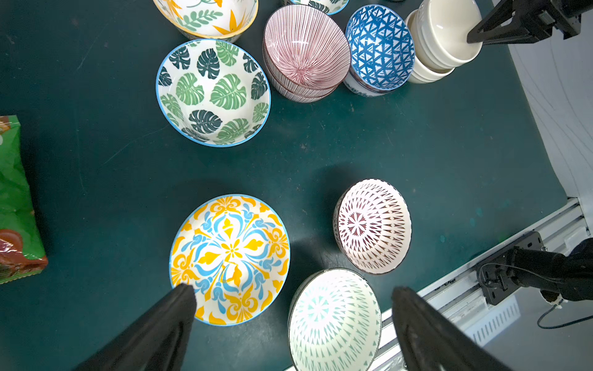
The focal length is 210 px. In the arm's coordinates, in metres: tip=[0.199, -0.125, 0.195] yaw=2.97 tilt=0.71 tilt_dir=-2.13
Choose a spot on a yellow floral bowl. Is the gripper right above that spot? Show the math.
Yellow floral bowl: at (229, 258)
Going straight down, the gripper lands at: (250, 248)
Error right in the image ≈ -0.025 m
Error up in the image ≈ -0.010 m
Image right, in the arm's axes = (cos(yaw), sin(yaw)) = (cos(2.97), sin(2.97)) = (-0.985, 0.171)
Image up, in the arm's axes = (-sin(yaw), cos(yaw)) = (-0.171, -0.985)
Move = error right * image right + error up * image up = -0.025 * (-0.985, 0.171) + (-0.010) * (-0.171, -0.985) = (0.026, 0.006) m
Goal = tip + move = (0.199, -0.125) + (0.026, 0.006) = (0.225, -0.119) m
Length of the move = sqrt(0.026^2 + 0.006^2) = 0.027 m
Lined up (within 0.02 m)? 0.027 >= 0.02, so no
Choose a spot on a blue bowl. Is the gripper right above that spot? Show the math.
Blue bowl: at (377, 32)
Going straight down, the gripper lands at: (250, 248)
Error right in the image ≈ 0.182 m
Error up in the image ≈ 0.303 m
Image right, in the arm's axes = (cos(yaw), sin(yaw)) = (cos(2.97), sin(2.97)) = (-0.985, 0.171)
Image up, in the arm's axes = (-sin(yaw), cos(yaw)) = (-0.171, -0.985)
Move = error right * image right + error up * image up = 0.182 * (-0.985, 0.171) + 0.303 * (-0.171, -0.985) = (-0.231, -0.267) m
Goal = tip + move = (0.199, -0.125) + (-0.231, -0.267) = (-0.032, -0.392) m
Length of the move = sqrt((-0.231)^2 + (-0.267)^2) = 0.353 m
Lined up (within 0.02 m)? 0.353 >= 0.02, so no
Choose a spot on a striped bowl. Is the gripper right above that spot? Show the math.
Striped bowl: at (305, 43)
Going straight down, the gripper lands at: (250, 248)
Error right in the image ≈ 0.065 m
Error up in the image ≈ 0.263 m
Image right, in the arm's axes = (cos(yaw), sin(yaw)) = (cos(2.97), sin(2.97)) = (-0.985, 0.171)
Image up, in the arm's axes = (-sin(yaw), cos(yaw)) = (-0.171, -0.985)
Move = error right * image right + error up * image up = 0.065 * (-0.985, 0.171) + 0.263 * (-0.171, -0.985) = (-0.109, -0.248) m
Goal = tip + move = (0.199, -0.125) + (-0.109, -0.248) = (0.090, -0.373) m
Length of the move = sqrt((-0.109)^2 + (-0.248)^2) = 0.271 m
Lined up (within 0.02 m)? 0.271 >= 0.02, so no
